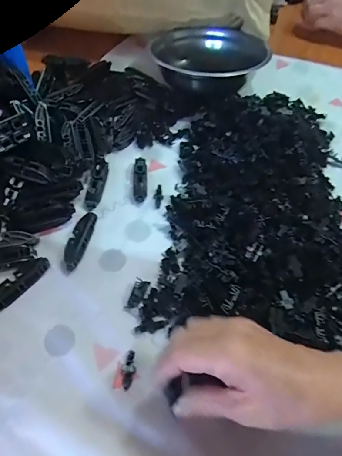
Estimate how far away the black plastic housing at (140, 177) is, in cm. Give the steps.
Edge pixels: (140, 157), (139, 203)
True span ≈ 6.5 cm
Apparent span = √((140 − 139)² + (203 − 157)²) = 46 px
Focal length ≈ 340 px
Depth = focal length × true span / apparent span = 340 × 6.5 / 46 = 48.0 cm
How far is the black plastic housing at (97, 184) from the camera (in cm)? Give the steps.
Edge pixels: (103, 157), (90, 211)
True span ≈ 7.6 cm
Apparent span = √((103 − 90)² + (211 − 157)²) = 56 px
Depth = focal length × true span / apparent span = 340 × 7.6 / 56 = 46.1 cm
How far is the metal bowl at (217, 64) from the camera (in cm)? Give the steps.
Edge pixels: (150, 49), (271, 56)
True span ≈ 21.0 cm
Apparent span = √((271 − 150)² + (56 − 49)²) = 121 px
Depth = focal length × true span / apparent span = 340 × 21.0 / 121 = 59.0 cm
